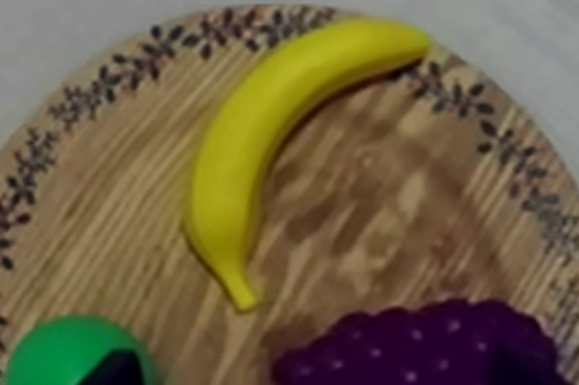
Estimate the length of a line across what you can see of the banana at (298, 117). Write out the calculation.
Physical size ≈ 13.8 cm
Opposite edges: (202, 260), (364, 20)
Size in the image = √((364 − 202)² + (260 − 20)²) = 290 px
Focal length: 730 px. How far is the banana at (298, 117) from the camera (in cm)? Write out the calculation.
Distance from the camera = focal length × physical size / size in the image = 730 × 13.8 / 290 = 34.7 cm
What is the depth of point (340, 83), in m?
0.342
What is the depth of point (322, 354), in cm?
30.7
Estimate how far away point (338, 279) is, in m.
0.348
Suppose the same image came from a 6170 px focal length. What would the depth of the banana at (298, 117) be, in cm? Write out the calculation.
Distance from the camera = focal length × physical size / size in the image = 6170 × 13.8 / 290 = 293.6 cm
